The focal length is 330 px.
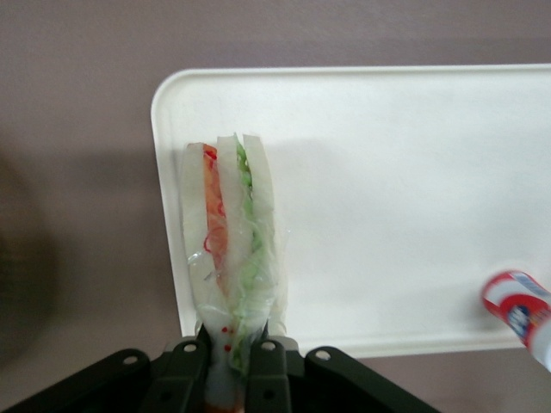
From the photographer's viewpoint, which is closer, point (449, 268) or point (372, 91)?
point (372, 91)

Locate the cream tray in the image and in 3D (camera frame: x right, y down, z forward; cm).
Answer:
(404, 172), at (10.7, -3.3, 28.2)

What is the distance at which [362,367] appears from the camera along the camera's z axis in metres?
0.104

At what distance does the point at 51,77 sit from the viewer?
24.4cm

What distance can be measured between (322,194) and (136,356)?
0.204 metres

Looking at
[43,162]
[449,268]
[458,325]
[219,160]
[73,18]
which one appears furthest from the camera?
[458,325]

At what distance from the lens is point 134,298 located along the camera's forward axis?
0.309 metres

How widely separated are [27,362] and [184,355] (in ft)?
1.042

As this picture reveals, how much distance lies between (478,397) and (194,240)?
40.3 cm

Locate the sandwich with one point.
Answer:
(231, 234)

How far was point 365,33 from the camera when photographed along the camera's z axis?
0.807 ft

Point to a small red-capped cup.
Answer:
[519, 312]

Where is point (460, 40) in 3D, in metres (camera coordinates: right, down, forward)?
(0.138, -0.129, 0.251)

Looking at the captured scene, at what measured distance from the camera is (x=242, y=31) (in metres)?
0.241

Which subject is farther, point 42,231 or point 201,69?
point 42,231

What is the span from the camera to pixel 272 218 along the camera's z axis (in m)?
0.142

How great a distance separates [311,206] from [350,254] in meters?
0.060

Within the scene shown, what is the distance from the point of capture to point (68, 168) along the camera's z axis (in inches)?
10.49

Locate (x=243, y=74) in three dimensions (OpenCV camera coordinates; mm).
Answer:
(-26, -102, 249)

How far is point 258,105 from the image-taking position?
0.843 ft
